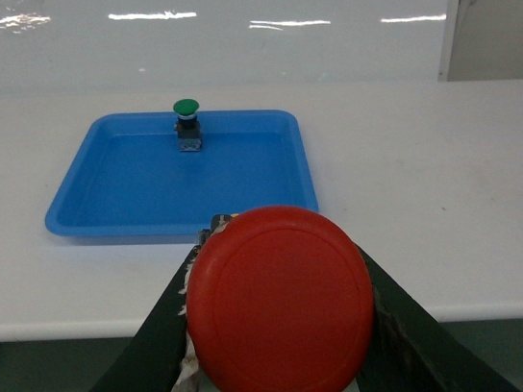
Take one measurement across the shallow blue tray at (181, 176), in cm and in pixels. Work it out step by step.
Real size ≈ 32.3 cm
Endpoints: (63, 180), (308, 173)
Size in the image = √((308 − 63)² + (180 − 173)²) = 245 px
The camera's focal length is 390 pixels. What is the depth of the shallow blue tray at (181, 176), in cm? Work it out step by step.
Distance from the camera = focal length × real size / size in the image = 390 × 32.3 / 245 = 51.4 cm
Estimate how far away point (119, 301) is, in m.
0.410
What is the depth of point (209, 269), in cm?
6.8
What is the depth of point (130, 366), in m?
0.062
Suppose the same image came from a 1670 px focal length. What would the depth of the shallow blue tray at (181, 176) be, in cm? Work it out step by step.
Distance from the camera = focal length × real size / size in the image = 1670 × 32.3 / 245 = 220.2 cm
